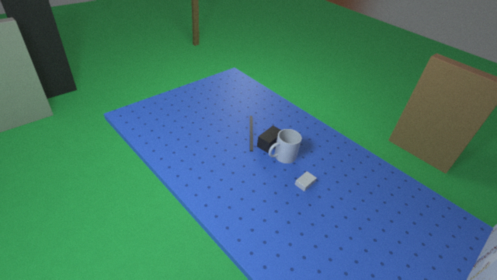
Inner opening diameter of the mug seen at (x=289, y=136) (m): 0.077
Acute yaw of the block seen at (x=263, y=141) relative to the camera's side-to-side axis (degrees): 51
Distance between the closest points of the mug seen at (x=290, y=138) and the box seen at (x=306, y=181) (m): 0.072
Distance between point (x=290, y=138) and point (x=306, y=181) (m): 0.186
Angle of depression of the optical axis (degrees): 41
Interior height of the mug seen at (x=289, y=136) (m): 0.090
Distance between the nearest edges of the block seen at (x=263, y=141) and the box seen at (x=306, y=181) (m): 0.162
